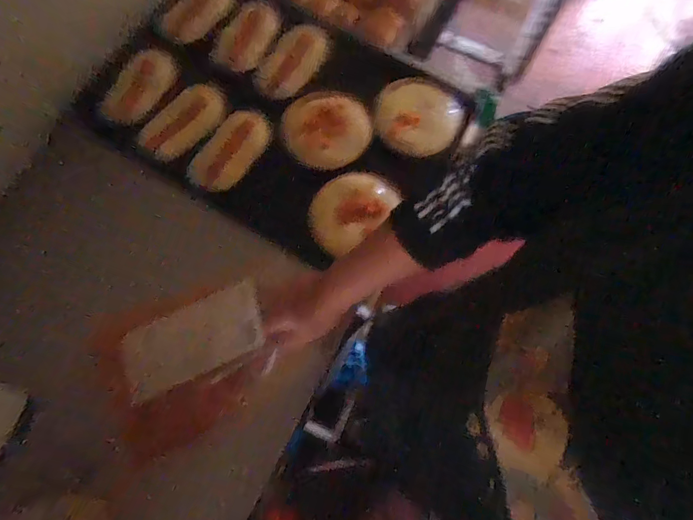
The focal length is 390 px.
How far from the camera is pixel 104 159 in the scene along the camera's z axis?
64.5 centimetres

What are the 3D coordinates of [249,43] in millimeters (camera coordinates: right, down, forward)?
(-172, -384, 697)

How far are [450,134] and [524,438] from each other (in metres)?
0.556

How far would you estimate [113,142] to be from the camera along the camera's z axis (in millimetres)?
650

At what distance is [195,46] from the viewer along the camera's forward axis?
27.74 inches

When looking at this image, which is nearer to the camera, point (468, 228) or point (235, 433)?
point (468, 228)

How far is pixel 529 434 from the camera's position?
0.250 meters

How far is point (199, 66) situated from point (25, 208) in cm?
36.4

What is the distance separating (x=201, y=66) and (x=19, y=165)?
0.329m

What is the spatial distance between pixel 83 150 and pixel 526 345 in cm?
69.3

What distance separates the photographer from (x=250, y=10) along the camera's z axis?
0.698 m

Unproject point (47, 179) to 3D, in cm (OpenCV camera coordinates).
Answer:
(-45.9, -12.3, 60.2)

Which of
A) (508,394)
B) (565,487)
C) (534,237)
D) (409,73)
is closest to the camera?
(565,487)

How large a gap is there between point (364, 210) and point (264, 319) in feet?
0.766

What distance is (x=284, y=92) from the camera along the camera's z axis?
716 mm

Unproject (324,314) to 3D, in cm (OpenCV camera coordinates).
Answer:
(-2.9, 7.1, 51.9)

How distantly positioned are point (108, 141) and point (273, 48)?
32.4 centimetres

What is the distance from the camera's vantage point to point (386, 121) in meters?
0.687

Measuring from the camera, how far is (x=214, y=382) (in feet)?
1.652

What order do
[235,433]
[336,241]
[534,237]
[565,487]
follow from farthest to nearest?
1. [336,241]
2. [235,433]
3. [534,237]
4. [565,487]

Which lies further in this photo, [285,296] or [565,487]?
[285,296]

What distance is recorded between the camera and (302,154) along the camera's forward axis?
25.85 inches

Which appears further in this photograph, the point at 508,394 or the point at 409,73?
the point at 409,73
